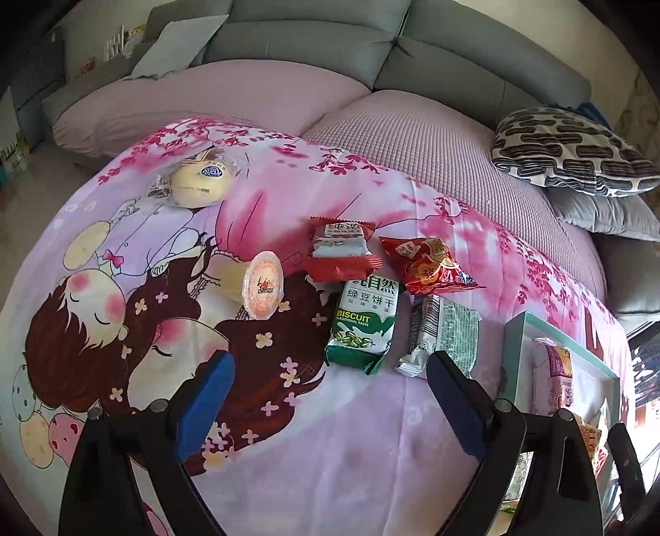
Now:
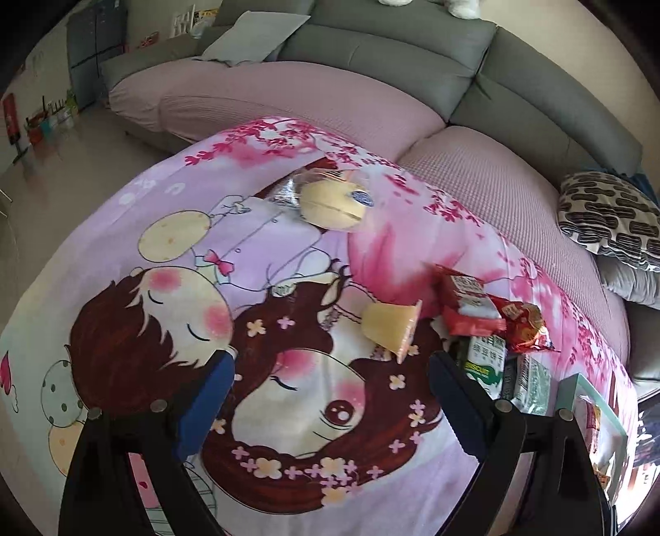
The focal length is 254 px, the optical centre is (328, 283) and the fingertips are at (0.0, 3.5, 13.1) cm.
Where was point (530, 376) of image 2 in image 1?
[441, 320]
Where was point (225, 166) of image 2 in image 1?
[127, 177]
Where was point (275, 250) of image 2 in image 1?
[154, 237]
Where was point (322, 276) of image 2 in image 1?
[192, 250]
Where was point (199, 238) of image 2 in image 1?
[101, 242]
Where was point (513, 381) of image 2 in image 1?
[418, 329]
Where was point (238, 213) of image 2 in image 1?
[130, 214]
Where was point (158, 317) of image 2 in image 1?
[77, 313]
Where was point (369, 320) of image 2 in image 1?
[224, 281]
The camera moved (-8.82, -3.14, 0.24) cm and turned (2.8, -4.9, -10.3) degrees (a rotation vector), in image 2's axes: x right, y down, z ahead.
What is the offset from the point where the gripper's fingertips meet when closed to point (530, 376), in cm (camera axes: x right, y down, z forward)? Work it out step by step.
In image 1: (441, 320)
Lens distortion: too large to triangulate
Estimated depth ≈ 16.2 cm
Right of the camera ≈ 18.0 cm
Down from the camera ≈ 8.3 cm
From the fingertips = (right, down, depth) - fingertips = (18.0, 8.3, 16.2) - (0.0, 3.5, 13.1) = (18.0, 4.8, 3.1) cm
Would closing now pinch that exact spot? no
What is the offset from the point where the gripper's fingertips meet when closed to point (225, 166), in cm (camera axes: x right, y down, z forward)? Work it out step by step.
In image 1: (127, 177)
Lens distortion: too large to triangulate
Estimated depth ≈ 24.3 cm
Right of the camera ≈ -11.4 cm
Down from the camera ≈ -13.0 cm
From the fingertips = (right, down, depth) - fingertips = (-11.4, -13.0, 24.3) - (0.0, 3.5, 13.1) = (-11.4, -16.5, 11.2) cm
Would closing now pinch that exact spot? no
